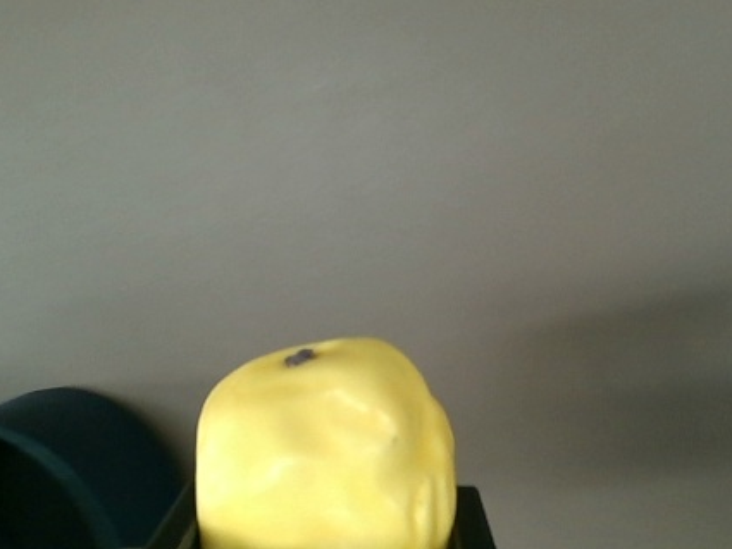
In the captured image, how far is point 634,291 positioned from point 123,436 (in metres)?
0.301

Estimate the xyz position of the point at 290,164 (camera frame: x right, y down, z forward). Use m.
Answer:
(-0.043, -0.062, 0.377)

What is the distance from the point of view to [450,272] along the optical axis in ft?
1.194

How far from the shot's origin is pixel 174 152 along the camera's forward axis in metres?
0.392

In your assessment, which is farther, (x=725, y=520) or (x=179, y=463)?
(x=179, y=463)

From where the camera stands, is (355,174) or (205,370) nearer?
(355,174)

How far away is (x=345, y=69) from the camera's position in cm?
36.4

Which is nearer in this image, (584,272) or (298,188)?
(584,272)

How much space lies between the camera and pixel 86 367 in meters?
0.423

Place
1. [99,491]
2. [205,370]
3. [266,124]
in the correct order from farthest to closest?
1. [205,370]
2. [266,124]
3. [99,491]

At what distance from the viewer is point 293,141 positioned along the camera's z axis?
37.5 cm

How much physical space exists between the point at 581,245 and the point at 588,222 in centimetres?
1.2

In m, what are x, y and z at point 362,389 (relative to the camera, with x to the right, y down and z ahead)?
(-0.001, 0.023, 0.135)

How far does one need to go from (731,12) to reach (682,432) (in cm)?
21.3

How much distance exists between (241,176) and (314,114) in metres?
0.055

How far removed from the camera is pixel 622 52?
331 mm

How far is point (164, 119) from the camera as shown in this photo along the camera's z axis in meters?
0.391

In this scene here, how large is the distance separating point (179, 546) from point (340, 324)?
0.253 metres

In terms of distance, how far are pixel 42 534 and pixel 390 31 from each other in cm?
38.3

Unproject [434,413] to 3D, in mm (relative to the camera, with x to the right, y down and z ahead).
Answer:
(15, 30, 145)

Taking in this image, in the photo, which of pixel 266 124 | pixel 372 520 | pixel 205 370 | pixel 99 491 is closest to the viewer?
pixel 372 520

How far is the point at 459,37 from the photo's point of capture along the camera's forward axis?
348mm

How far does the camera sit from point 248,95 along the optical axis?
378mm
